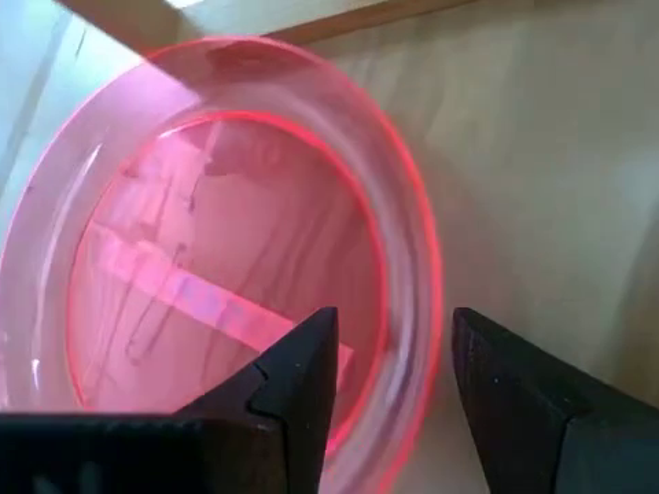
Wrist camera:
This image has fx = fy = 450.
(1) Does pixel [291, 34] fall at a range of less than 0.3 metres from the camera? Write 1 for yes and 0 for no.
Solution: 1
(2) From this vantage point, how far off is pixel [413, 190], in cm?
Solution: approx. 12 centimetres
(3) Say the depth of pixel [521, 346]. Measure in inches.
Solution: approx. 3 inches
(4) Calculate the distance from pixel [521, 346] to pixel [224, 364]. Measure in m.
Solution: approx. 0.09 metres
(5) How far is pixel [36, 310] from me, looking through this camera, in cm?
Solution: approx. 18 centimetres
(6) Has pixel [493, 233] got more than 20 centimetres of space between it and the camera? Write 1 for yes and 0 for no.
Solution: 0
